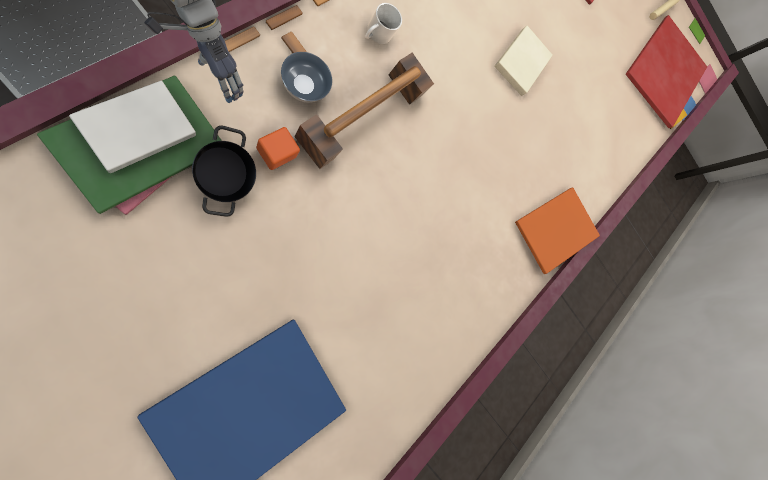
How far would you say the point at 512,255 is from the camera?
1.43 metres

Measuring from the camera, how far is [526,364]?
2.44 m

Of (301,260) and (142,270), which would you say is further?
(301,260)

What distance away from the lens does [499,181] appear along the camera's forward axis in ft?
4.76

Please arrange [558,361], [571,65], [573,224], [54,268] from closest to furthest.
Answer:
[54,268], [573,224], [571,65], [558,361]

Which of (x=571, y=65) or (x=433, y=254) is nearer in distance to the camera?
(x=433, y=254)

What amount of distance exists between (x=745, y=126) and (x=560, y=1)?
2.34m

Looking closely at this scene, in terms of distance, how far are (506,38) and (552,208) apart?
2.257ft

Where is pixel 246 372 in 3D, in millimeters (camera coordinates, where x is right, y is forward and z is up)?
(-356, 1029, -343)

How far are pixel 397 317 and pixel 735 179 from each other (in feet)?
11.66

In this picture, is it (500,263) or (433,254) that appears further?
(500,263)

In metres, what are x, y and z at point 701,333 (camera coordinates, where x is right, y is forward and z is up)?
(1.804, 2.256, -0.531)

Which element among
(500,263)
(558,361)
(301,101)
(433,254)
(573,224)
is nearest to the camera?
(301,101)

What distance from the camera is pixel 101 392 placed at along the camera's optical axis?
923 mm

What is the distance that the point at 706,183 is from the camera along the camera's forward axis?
11.163 feet

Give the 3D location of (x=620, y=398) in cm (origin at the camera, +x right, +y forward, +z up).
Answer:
(133.6, 224.3, -89.5)

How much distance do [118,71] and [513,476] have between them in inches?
100.67

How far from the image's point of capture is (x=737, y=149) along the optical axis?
3.10 m

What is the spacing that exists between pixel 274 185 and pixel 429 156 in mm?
530

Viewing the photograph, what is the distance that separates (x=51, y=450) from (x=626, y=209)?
200.8cm

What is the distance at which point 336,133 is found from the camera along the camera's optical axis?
110.5cm

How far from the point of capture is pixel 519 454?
2.33 metres

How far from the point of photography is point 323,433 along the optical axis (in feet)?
3.62
